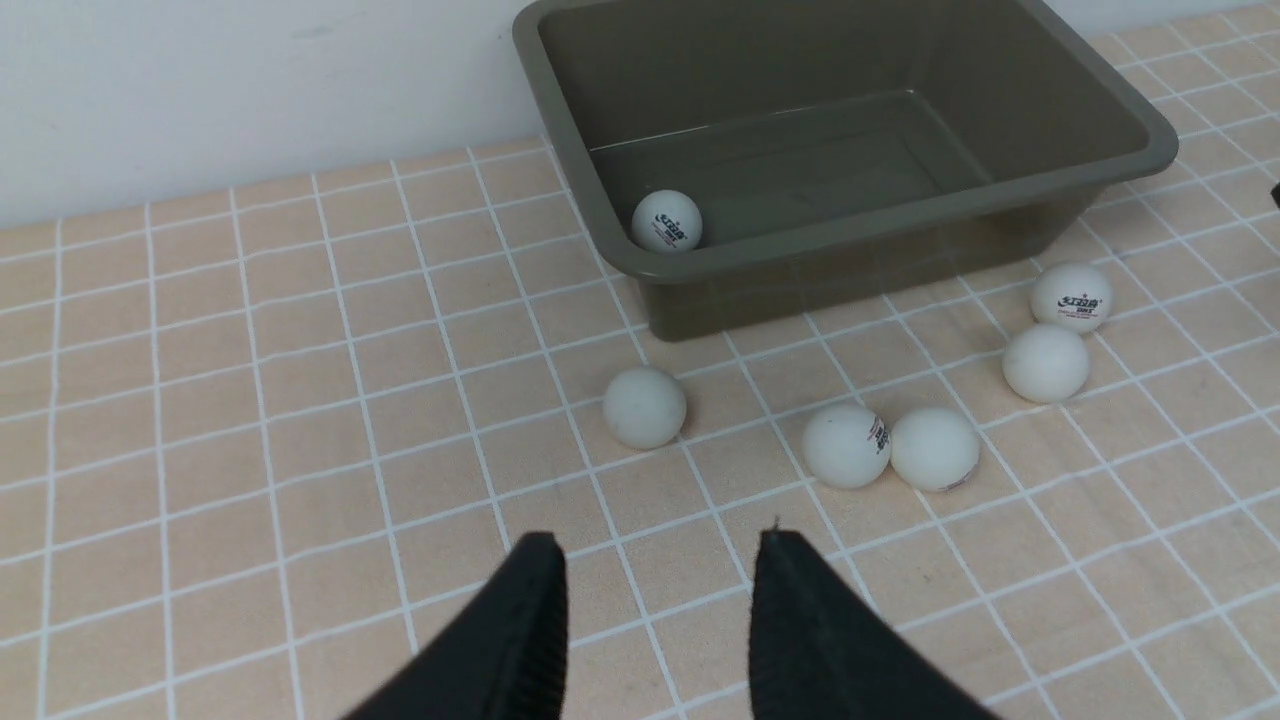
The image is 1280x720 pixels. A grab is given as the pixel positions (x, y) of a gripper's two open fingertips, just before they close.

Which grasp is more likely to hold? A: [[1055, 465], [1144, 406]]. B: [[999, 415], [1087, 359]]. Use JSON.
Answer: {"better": "B", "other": "misses"}

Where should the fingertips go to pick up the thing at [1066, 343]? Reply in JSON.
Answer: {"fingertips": [[970, 399], [1102, 362]]}

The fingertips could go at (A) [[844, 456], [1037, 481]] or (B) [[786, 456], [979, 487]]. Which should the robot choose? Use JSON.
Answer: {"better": "B", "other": "finger_hits_object"}

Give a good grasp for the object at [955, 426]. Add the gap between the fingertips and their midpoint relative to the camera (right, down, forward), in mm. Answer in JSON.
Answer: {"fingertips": [[787, 456], [978, 475]], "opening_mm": 90, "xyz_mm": [113, 45, 429]}

